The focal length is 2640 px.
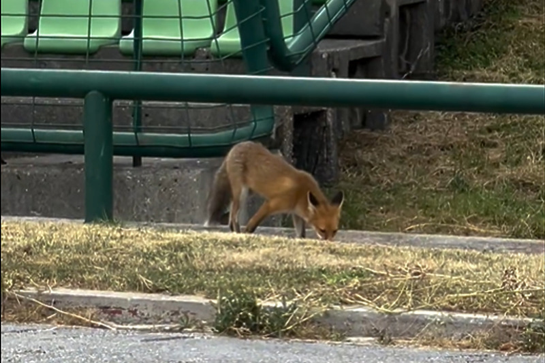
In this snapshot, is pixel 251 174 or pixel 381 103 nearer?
pixel 381 103

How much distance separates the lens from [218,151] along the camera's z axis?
19.1 m

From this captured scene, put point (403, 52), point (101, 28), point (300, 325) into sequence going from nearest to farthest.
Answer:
1. point (300, 325)
2. point (101, 28)
3. point (403, 52)

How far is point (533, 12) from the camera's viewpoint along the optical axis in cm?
3158

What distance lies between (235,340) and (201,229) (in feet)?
20.1

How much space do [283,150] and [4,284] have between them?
1096 centimetres

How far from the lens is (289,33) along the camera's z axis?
2169 cm

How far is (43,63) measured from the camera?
21.9m

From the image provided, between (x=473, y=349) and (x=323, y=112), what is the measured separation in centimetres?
1391

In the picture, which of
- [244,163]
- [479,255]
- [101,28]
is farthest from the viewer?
[101,28]

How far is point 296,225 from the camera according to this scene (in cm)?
1917

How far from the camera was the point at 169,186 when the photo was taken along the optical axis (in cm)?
2027

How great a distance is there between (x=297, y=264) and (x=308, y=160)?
12259 millimetres

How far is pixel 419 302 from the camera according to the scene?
1158 cm

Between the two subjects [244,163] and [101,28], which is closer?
[244,163]

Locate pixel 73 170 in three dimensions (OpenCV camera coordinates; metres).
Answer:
(-1.57, -0.09, 20.81)

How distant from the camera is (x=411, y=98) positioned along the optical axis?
12.2 metres

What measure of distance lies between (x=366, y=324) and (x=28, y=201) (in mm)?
9992

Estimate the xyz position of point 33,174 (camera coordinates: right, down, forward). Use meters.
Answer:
(-1.90, -0.06, 20.95)

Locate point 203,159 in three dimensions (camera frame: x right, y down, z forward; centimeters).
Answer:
(-55, -18, 2084)

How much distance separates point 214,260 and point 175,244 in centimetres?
62

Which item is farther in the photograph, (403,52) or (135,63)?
(403,52)

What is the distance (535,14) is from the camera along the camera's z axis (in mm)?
31437
